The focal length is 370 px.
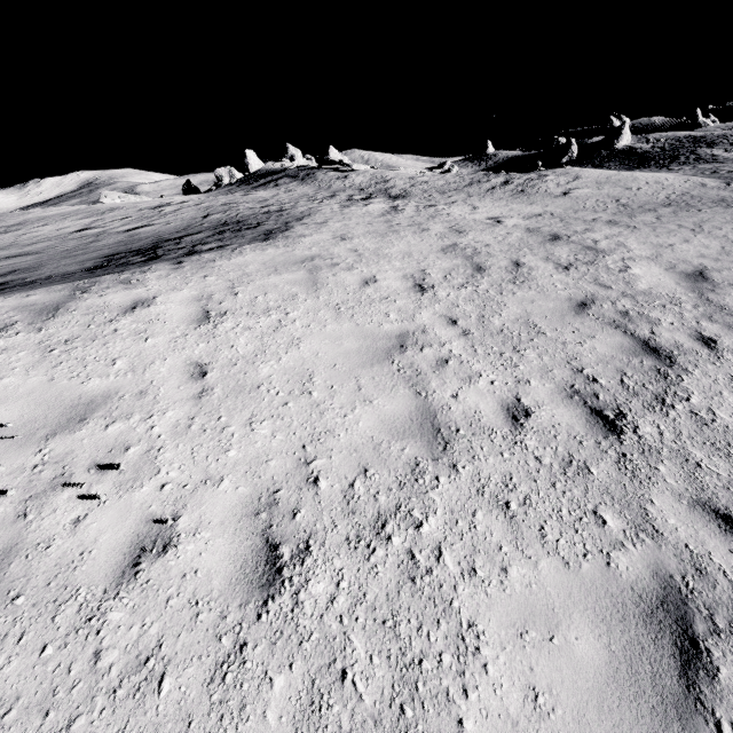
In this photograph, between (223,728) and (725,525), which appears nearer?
(223,728)

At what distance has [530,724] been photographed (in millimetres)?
2311

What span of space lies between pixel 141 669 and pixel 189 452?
1.86 metres

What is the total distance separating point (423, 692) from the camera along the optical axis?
7.91 ft

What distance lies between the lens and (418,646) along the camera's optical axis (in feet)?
8.55

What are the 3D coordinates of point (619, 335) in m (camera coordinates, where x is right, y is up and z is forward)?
(4.24, 0.53, 6.15)

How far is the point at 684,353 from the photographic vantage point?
18.7 feet

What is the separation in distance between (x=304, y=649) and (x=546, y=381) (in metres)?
4.30

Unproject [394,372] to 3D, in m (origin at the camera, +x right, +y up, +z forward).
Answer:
(0.39, -0.09, 5.07)

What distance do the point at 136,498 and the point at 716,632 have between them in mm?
4860

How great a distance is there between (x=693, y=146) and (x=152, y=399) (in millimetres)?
58550

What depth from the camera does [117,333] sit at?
210 inches

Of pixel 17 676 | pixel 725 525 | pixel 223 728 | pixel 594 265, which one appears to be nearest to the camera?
pixel 223 728

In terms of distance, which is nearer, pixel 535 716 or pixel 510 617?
pixel 535 716

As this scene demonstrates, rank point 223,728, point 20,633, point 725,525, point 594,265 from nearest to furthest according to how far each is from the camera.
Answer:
point 223,728 → point 20,633 → point 725,525 → point 594,265

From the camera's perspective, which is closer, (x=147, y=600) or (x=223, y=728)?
(x=223, y=728)

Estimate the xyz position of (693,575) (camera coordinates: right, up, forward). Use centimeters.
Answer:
(269, -172, 302)

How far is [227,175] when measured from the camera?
169 feet

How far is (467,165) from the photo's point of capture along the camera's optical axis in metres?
74.2

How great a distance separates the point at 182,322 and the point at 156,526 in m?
3.41

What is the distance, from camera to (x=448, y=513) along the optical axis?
342 centimetres

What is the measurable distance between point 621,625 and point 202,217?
19202 mm

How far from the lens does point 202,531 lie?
3.23 meters
